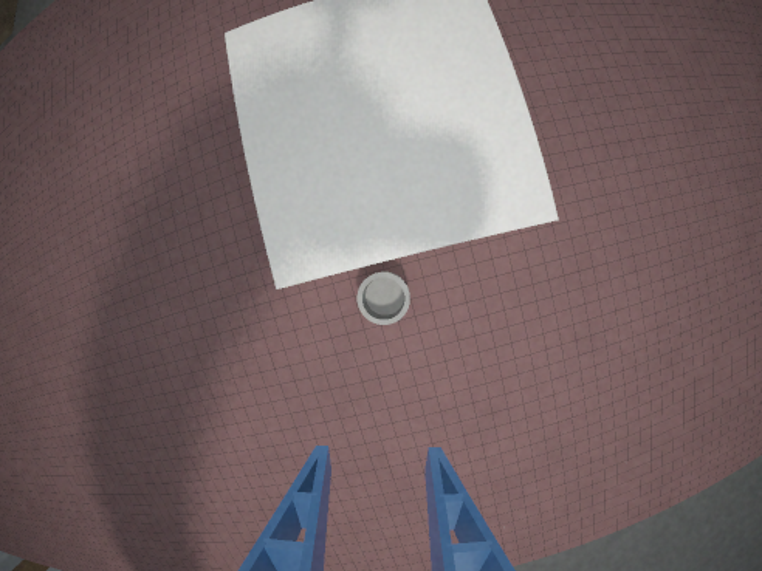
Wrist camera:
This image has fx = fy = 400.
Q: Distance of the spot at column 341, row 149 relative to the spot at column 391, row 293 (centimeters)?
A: 11.7 centimetres
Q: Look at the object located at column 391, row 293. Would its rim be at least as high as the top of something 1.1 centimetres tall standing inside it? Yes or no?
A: yes
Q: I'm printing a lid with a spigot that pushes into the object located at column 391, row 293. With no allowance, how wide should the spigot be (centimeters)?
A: 3.2 centimetres
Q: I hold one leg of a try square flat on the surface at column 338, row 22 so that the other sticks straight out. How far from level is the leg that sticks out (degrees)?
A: 90 degrees
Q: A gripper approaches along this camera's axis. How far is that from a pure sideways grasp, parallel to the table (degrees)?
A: 83 degrees
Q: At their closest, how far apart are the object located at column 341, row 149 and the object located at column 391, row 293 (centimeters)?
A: 0.7 centimetres
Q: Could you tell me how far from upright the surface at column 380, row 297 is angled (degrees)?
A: 90 degrees
